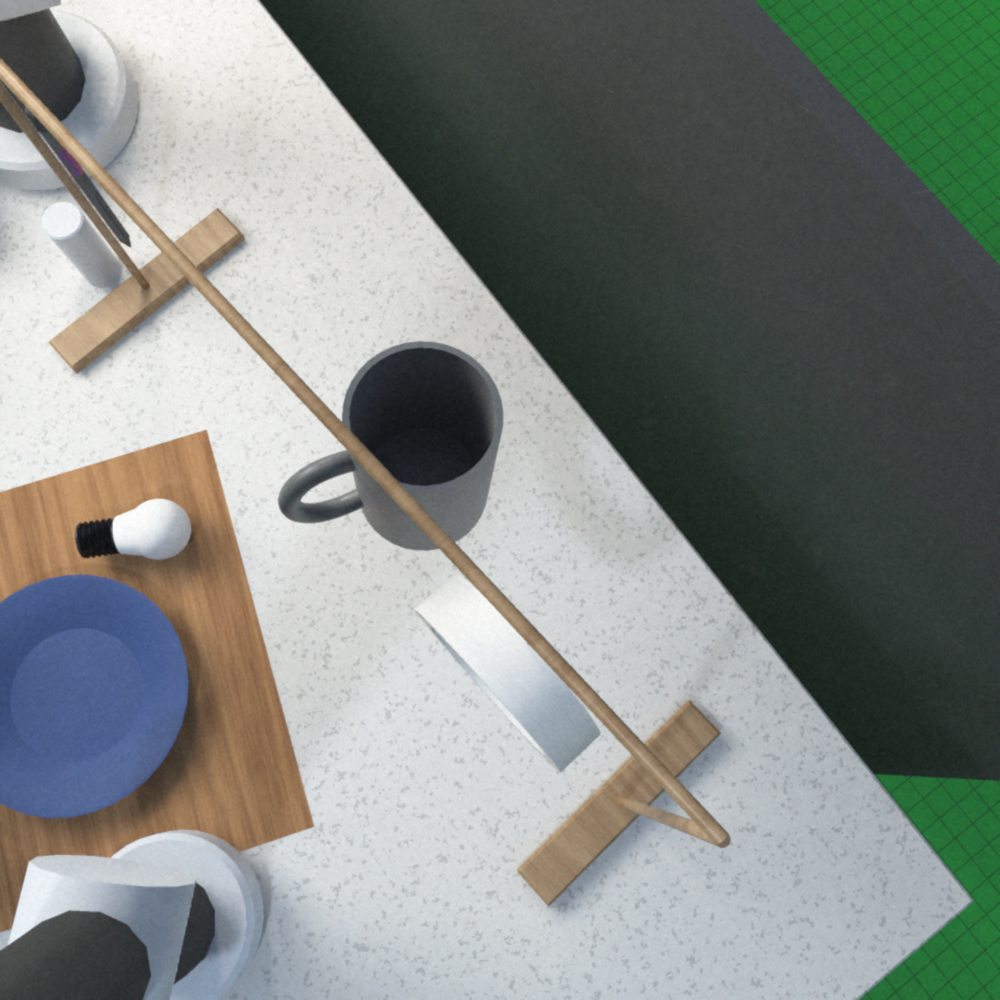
> the depth at the mug at <417, 439>? Tell me briefly.
I'd say 54.1 centimetres.
> I want to know how far the cylinder at <81, 244> is from the camera. Tell me briefly.
Maybe 71.8 centimetres.
> Check whether the pencil at <82, 181> lies at a greater depth than the spot at <658, 57>. Answer yes or no.
no
> Is it the spot at <642, 775> or the spot at <336, 501> that's farther from the camera? Tell me briefly.
The spot at <642, 775> is further.
> Order the spot at <457, 564> and the spot at <151, 727> by distance to the camera: which is closest? Tell me briefly.
Pretty sure it's the spot at <457, 564>.
